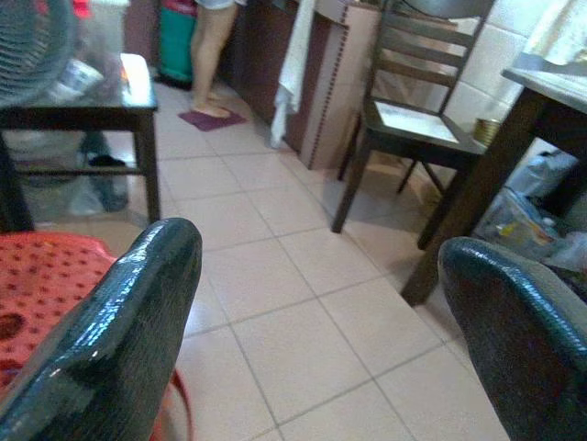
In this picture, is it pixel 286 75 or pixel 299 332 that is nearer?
pixel 299 332

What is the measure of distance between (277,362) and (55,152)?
2.467ft

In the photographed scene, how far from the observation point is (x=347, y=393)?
88.0 centimetres

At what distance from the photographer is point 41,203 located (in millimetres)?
992

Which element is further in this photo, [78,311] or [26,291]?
[26,291]

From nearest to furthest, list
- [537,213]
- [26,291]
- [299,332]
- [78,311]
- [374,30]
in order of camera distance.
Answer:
1. [78,311]
2. [26,291]
3. [299,332]
4. [537,213]
5. [374,30]

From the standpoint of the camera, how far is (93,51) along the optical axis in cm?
78.0

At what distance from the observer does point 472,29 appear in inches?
53.85

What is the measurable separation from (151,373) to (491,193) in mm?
968

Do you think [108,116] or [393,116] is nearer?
[108,116]

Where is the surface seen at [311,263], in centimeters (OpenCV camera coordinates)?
(4.4, 13.7, 117.3)

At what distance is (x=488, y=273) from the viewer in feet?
0.265

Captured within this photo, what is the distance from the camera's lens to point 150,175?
100.3cm

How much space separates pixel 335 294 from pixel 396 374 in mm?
270

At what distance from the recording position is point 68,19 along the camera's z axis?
0.501 m

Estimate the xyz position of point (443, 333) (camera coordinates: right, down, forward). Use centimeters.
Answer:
(42.2, 33.1, 107.7)

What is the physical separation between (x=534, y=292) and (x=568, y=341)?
0.035 feet

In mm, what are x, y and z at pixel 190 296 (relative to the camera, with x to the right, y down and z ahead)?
(-27, 20, 95)

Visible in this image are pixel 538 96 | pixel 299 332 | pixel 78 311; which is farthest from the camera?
pixel 299 332

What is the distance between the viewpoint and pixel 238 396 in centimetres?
82.8

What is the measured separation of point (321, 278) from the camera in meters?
1.133

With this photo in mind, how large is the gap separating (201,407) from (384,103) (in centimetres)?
110.3
